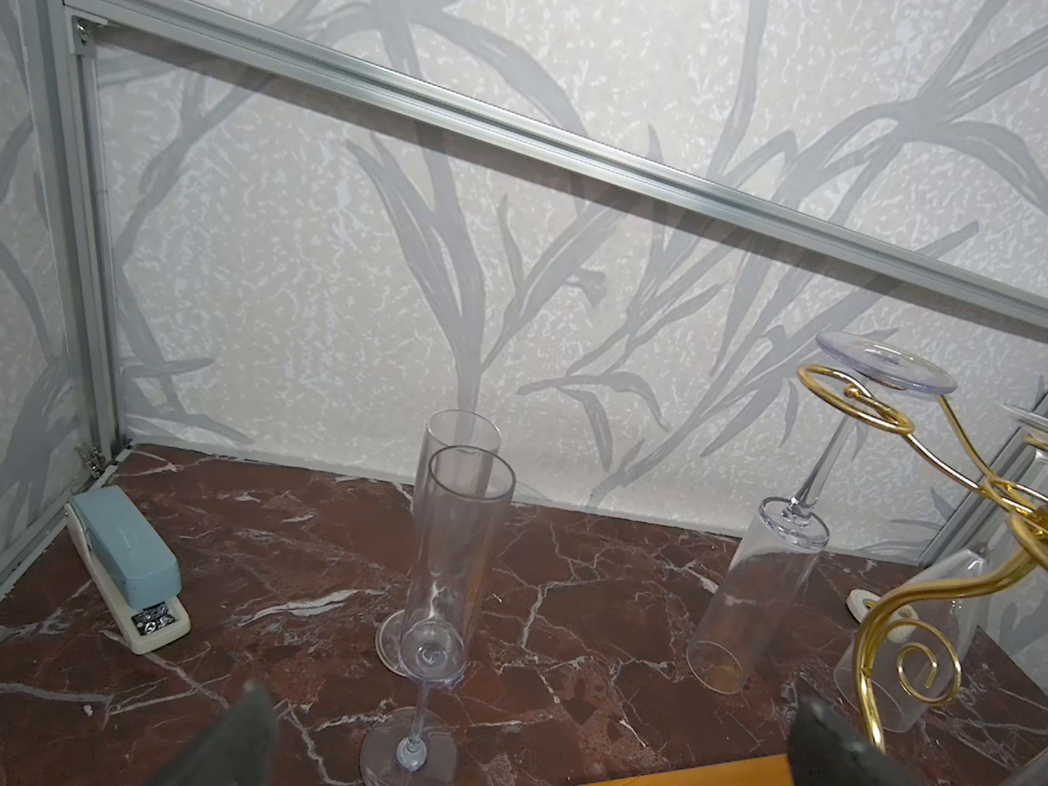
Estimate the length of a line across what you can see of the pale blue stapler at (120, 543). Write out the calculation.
Physical span ≈ 14.0 cm
Opposite edges: (92, 490), (171, 640)
Apparent span = √((171 - 92)² + (640 - 490)²) = 170 px
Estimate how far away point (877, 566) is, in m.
0.806
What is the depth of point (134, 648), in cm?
39.4
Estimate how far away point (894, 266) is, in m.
0.601
